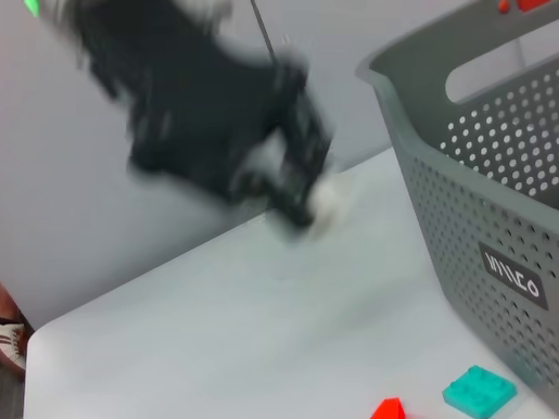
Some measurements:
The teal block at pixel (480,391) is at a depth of 40.5 cm.
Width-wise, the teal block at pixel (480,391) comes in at 3.2 cm.
